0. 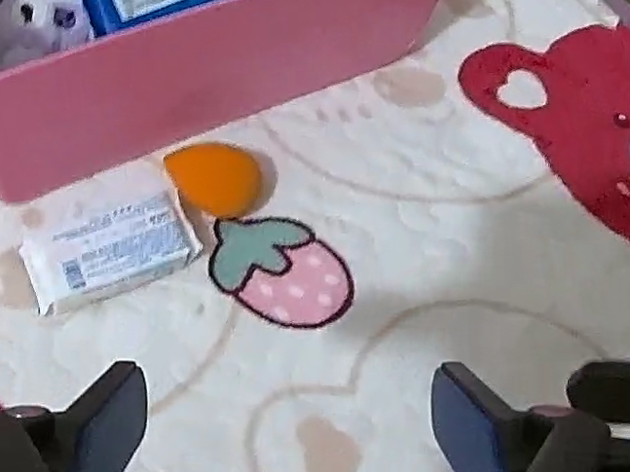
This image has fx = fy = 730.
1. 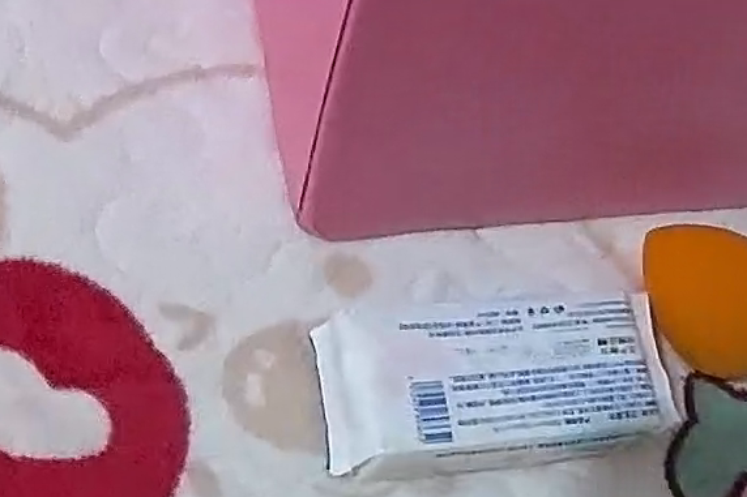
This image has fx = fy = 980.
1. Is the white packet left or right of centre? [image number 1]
Right
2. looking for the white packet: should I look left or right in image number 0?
Left
